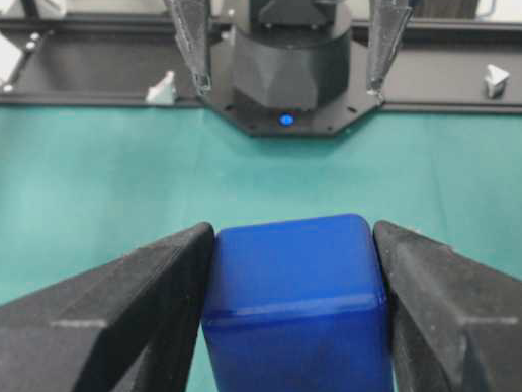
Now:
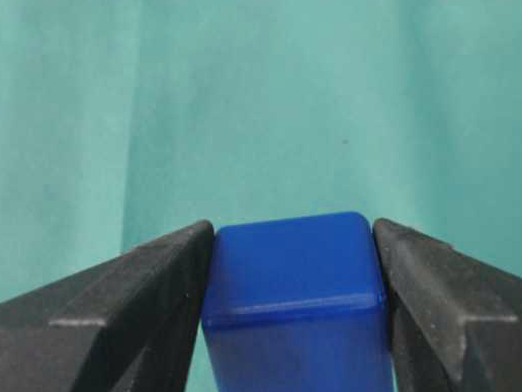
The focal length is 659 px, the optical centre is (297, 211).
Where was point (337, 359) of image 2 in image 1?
moved
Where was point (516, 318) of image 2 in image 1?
on the gripper
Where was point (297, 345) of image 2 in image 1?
moved
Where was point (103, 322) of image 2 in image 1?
on the gripper
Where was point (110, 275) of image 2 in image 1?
on the gripper
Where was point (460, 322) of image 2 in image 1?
on the gripper
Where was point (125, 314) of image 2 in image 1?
on the gripper
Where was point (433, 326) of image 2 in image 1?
on the gripper
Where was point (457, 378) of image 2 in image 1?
on the gripper
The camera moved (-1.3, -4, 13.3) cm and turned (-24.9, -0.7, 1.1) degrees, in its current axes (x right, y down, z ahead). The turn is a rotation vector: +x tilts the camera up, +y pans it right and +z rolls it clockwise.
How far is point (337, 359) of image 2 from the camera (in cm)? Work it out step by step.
Same point in image 1: it moved, so can't triangulate
Estimated depth ≈ 13.6 cm
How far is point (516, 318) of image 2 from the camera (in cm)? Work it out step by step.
Same point in image 1: it moves with the camera, so can't triangulate
Estimated depth ≈ 8.9 cm
